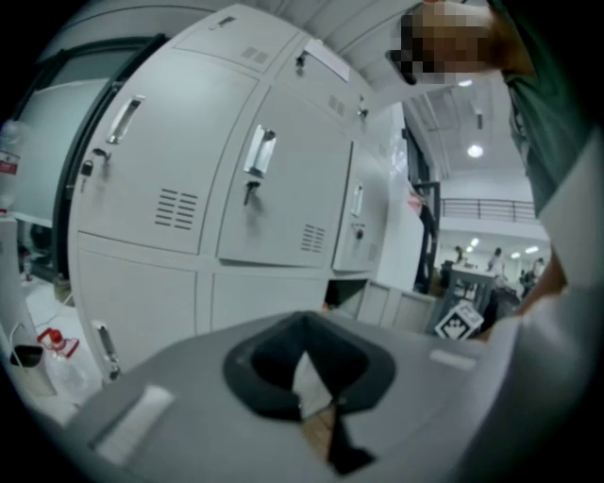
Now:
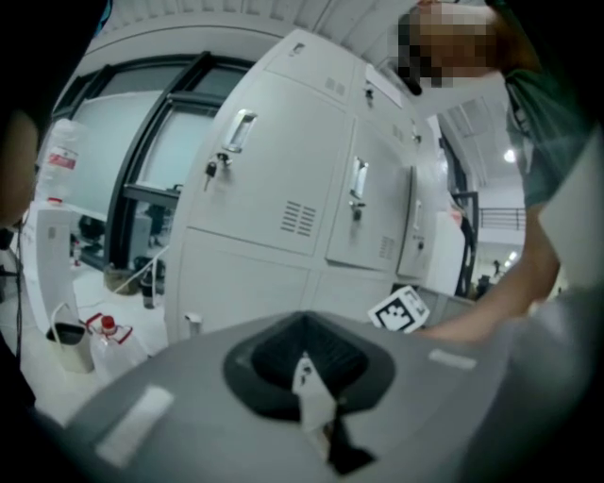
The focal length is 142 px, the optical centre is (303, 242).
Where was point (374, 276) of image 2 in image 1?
[297, 274]
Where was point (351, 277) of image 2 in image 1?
[260, 278]
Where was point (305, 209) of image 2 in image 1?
[183, 197]
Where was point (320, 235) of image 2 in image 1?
[206, 228]
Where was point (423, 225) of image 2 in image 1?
[364, 211]
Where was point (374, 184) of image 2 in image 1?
[291, 161]
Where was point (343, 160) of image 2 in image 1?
[242, 133]
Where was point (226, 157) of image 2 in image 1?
[102, 151]
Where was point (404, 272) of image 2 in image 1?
[340, 266]
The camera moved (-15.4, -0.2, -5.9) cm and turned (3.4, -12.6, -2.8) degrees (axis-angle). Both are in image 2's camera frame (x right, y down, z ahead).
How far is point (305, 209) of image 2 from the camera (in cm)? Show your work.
In image 1: (183, 197)
Lens distortion: too large to triangulate
Depth by eye ≈ 29.3 cm
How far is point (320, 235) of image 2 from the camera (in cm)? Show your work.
In image 1: (206, 228)
Lens distortion: too large to triangulate
Depth by eye ≈ 31.1 cm
